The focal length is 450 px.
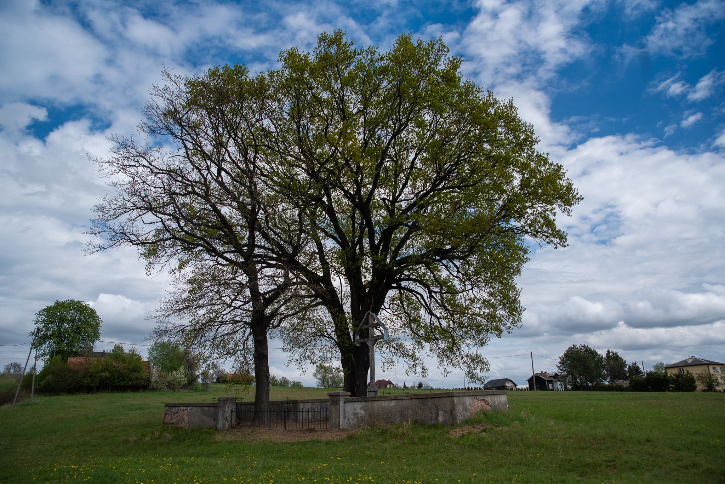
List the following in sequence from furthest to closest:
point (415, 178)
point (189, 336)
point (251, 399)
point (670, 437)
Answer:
1. point (251, 399)
2. point (415, 178)
3. point (189, 336)
4. point (670, 437)

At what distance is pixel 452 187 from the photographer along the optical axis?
18.5 meters

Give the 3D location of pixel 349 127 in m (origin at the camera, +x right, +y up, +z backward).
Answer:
(-0.52, 4.56, -17.94)

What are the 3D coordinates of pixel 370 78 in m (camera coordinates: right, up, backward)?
(0.32, 6.63, -18.19)

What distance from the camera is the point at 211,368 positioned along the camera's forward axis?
51.9ft

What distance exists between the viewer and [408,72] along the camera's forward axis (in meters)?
17.6

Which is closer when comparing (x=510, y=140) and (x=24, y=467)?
(x=24, y=467)

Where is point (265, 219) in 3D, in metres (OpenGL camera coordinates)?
(-3.83, 0.89, -17.70)

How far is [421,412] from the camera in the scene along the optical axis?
44.6ft

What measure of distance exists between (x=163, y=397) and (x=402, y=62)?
117 feet

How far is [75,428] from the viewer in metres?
19.0

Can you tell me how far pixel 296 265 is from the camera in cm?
1711

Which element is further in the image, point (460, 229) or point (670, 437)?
point (460, 229)

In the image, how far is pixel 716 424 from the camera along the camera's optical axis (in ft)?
40.2

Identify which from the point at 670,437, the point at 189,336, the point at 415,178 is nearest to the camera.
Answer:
the point at 670,437

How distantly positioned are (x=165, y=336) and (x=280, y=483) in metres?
9.17

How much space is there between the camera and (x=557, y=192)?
1609 centimetres

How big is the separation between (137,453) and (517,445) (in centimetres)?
1082

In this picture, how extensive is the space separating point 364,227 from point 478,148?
18.6ft

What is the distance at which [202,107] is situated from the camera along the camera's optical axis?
1712 centimetres

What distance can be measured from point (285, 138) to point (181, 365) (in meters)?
44.5

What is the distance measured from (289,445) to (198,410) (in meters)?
5.34

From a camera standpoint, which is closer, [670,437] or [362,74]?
[670,437]
